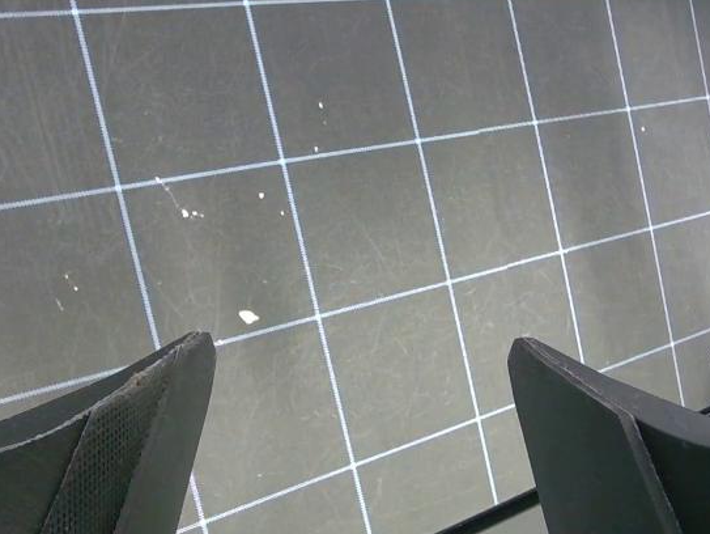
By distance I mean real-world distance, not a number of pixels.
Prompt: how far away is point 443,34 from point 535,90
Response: 9.0 centimeters

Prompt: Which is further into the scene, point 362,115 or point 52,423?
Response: Point 362,115

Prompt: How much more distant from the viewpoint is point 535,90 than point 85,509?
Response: 33.8 centimeters

